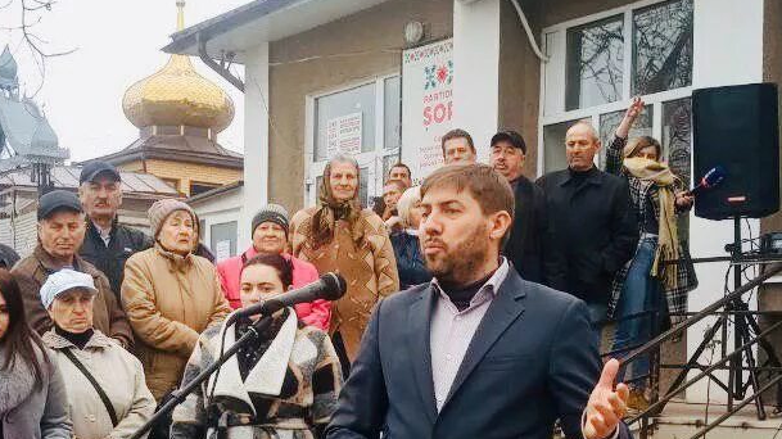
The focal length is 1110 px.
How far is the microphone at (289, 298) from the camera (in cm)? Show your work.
Opposite edges: (241, 304), (345, 292)
True size across the line of sight ≈ 28.4 cm
Size in pixels = sqrt((345 - 241)^2 + (304 - 292)^2) = 105 px
Distance = focal length * true size / size in pixels = 1110 * 28.4 / 105 = 300.2 cm
